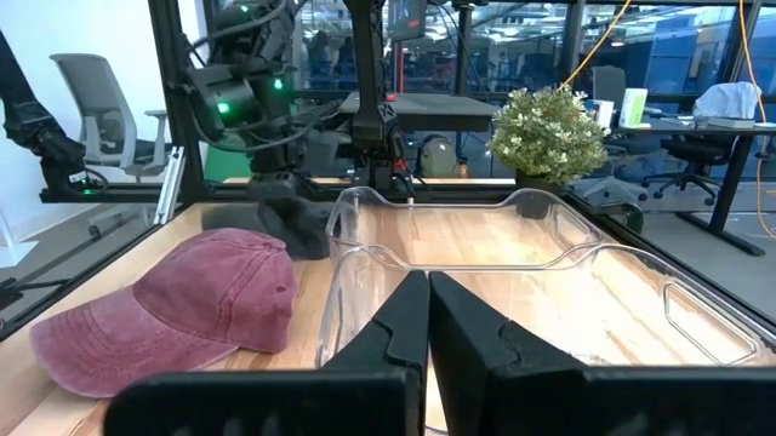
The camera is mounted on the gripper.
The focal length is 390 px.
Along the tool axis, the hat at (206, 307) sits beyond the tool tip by 8.2 in.
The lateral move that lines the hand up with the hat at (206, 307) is 7.2 in left.
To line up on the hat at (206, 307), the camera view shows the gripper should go down.
